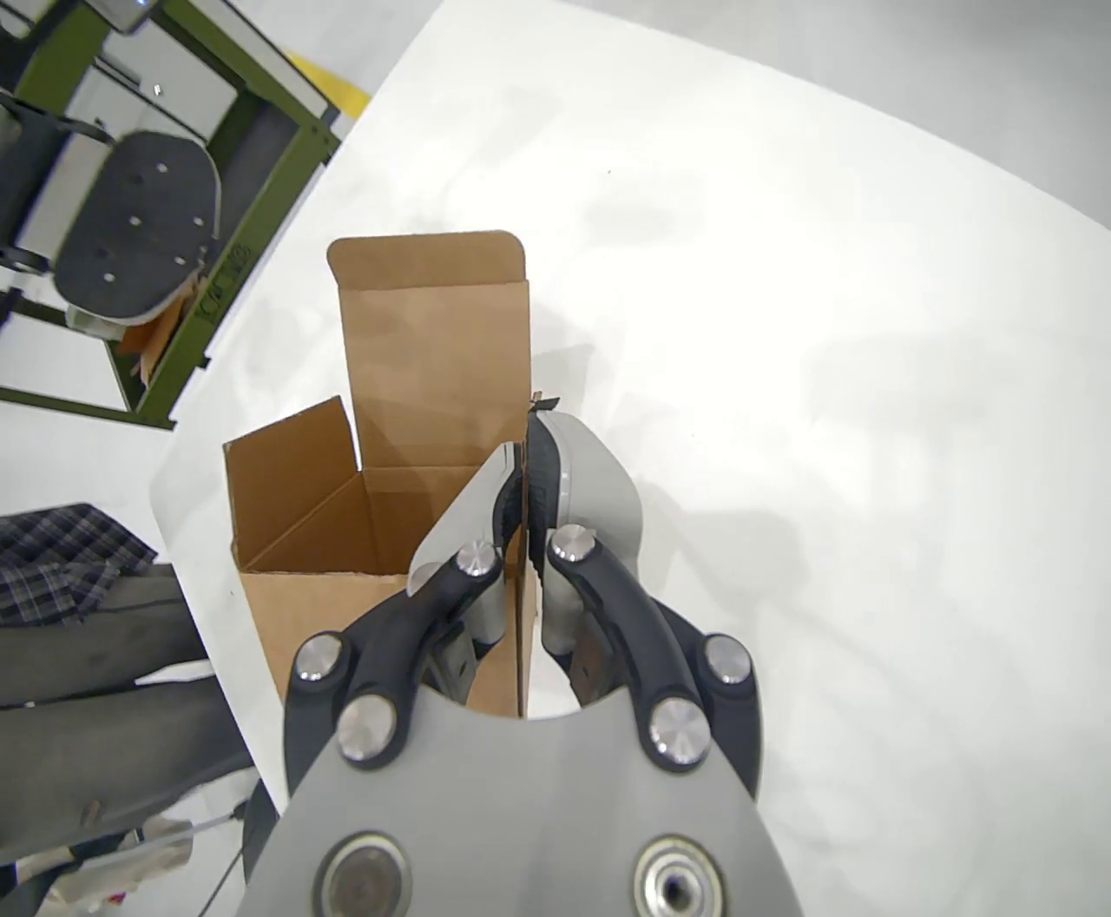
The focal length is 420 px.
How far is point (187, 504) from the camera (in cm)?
39.0
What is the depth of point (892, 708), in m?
0.164
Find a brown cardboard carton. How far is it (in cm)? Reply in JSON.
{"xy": [434, 313], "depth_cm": 16.9}
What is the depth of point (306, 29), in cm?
143.1
